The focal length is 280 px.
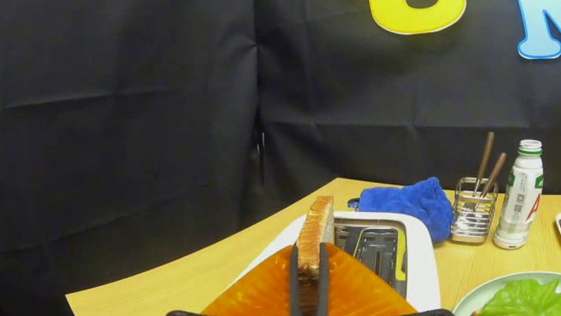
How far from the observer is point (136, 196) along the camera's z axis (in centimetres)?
70.6

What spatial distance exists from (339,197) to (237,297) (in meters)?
0.616

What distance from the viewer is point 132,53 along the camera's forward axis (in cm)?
63.1

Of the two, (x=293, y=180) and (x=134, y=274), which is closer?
(x=134, y=274)

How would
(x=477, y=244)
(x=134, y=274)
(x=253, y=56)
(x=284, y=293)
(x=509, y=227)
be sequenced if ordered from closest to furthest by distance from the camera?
(x=284, y=293) < (x=509, y=227) < (x=477, y=244) < (x=134, y=274) < (x=253, y=56)

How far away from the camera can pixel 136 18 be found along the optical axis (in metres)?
0.608

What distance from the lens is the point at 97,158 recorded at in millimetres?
609

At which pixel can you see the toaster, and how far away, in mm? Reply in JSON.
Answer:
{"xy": [414, 249], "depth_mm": 157}

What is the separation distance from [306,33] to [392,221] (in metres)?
0.781

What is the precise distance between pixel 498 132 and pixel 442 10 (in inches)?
14.71

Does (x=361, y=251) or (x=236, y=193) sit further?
(x=236, y=193)

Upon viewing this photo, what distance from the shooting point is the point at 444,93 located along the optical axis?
556 millimetres

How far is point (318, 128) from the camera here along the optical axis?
0.840 m

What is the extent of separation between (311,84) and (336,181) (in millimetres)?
349

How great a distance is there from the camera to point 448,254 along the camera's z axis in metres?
0.354

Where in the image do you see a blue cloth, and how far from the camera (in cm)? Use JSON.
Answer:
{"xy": [410, 201], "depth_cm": 46.2}

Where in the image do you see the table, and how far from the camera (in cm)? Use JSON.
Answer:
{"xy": [159, 296], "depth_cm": 31.8}

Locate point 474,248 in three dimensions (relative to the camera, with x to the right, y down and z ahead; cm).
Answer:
(31.4, 18.6, 35.0)

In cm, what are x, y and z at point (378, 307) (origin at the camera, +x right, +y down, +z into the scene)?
(3.3, 6.4, 8.1)

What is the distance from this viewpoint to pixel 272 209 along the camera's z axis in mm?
1069
